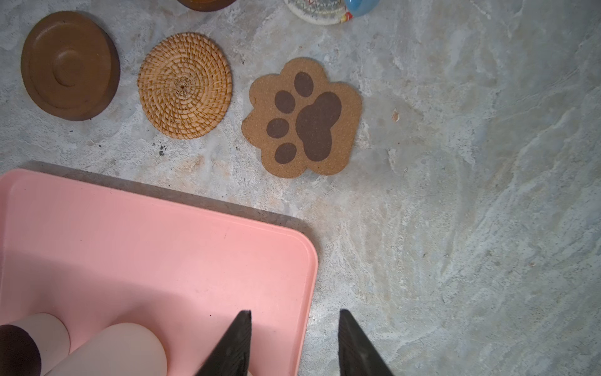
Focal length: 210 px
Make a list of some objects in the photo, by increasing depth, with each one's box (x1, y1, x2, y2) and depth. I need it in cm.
1. white cup: [46, 323, 167, 376]; 21.3 cm
2. cork paw coaster: [242, 58, 362, 178]; 22.4 cm
3. round woven rattan coaster: [137, 33, 232, 139]; 23.4 cm
4. brown round dish: [21, 11, 120, 121]; 24.0 cm
5. pink tray: [0, 170, 317, 376]; 25.2 cm

